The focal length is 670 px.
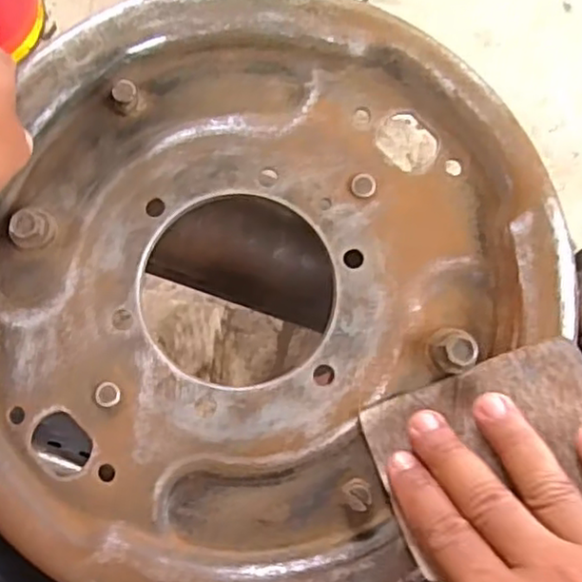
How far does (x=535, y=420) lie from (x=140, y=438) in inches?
6.97

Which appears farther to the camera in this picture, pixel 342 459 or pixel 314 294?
pixel 314 294

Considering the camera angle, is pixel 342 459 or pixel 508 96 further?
pixel 508 96

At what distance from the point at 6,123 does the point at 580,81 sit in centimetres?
70.7

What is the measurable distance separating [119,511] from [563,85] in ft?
2.266

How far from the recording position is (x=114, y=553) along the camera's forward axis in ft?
0.935

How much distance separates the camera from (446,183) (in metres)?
0.332

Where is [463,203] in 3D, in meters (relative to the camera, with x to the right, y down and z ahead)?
(0.082, -0.042, 0.332)

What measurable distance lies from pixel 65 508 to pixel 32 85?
20.3 centimetres

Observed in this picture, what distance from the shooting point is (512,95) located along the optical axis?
77.5 centimetres

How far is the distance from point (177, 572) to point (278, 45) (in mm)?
253

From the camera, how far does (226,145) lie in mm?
329

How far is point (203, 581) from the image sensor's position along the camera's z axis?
0.938ft

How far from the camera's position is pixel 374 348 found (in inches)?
12.56

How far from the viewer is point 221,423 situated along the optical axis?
0.308 metres

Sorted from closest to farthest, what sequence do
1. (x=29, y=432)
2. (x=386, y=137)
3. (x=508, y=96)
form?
(x=29, y=432), (x=386, y=137), (x=508, y=96)

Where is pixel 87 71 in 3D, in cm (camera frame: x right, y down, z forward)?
(-9.9, -10.7, 32.0)

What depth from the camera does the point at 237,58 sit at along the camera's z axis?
33.8 cm

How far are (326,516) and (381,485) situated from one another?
0.029 meters

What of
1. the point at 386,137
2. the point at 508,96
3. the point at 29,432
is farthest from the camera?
the point at 508,96

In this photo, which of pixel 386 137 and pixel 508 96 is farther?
pixel 508 96

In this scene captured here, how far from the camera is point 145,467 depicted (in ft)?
0.997

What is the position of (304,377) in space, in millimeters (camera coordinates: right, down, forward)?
(6, 41, 316)
